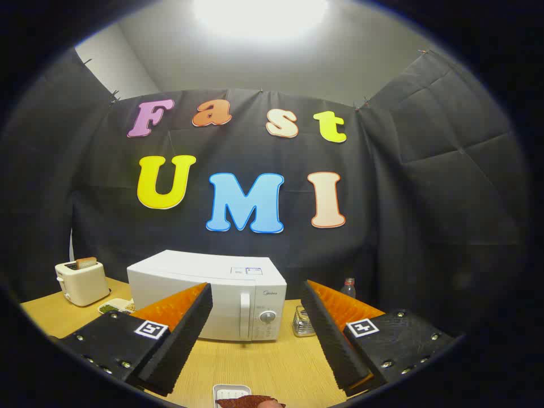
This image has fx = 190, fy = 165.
Q1. Guess how far the spot at pixel column 276, row 84 is from the lens.
A1. 133.4 centimeters

Q2. The spot at pixel column 374, row 277 vs the spot at pixel column 205, row 268: is the first one farther from the camera?
A2. yes

Q3. How much further from the lens than the spot at pixel column 174, row 267 is the spot at pixel column 335, row 247?
A3. 38.5 centimeters

Q4. Estimate the distance from the camera to the spot at pixel column 369, row 134.
A4. 89.4 centimeters

Q5. The spot at pixel column 344, row 206: less than 120 centimeters from camera?
A5. yes

